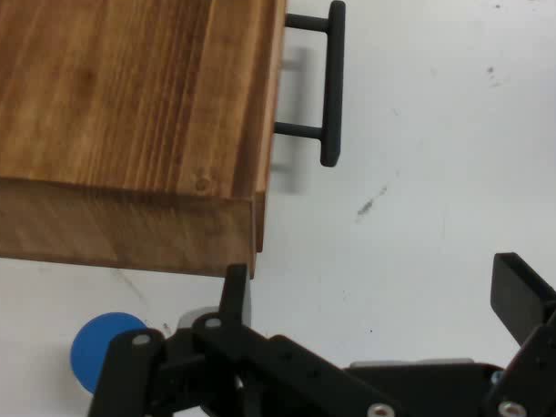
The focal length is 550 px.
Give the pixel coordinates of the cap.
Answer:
(102, 349)

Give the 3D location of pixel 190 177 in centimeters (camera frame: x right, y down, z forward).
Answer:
(-5.4, -2.0, 34.1)

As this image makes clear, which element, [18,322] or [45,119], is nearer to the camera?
[45,119]

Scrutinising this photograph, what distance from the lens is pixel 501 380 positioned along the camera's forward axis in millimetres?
102

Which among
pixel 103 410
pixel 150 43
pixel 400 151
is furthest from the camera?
pixel 400 151

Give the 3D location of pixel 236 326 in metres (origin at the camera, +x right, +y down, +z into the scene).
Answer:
(-0.010, 0.028, 0.133)

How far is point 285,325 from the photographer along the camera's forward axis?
1.416 ft

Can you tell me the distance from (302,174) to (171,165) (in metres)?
0.181

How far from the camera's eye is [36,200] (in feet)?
1.169

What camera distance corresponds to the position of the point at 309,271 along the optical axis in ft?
1.493

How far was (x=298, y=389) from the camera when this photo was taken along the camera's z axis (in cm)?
10.4

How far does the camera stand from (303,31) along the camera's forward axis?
591mm

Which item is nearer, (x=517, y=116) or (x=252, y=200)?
(x=252, y=200)

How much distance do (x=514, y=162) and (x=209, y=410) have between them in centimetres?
47.2

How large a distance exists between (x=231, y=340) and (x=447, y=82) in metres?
0.504

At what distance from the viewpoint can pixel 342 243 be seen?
18.47 inches

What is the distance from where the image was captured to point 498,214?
493 millimetres

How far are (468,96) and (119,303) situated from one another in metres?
0.393
